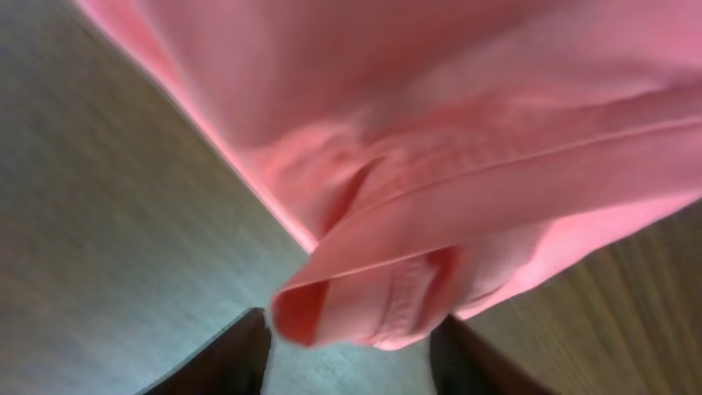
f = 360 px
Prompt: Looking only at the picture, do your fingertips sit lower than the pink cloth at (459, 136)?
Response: Yes

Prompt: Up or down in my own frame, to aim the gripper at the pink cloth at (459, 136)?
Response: Up

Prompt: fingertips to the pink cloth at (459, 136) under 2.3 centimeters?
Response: No

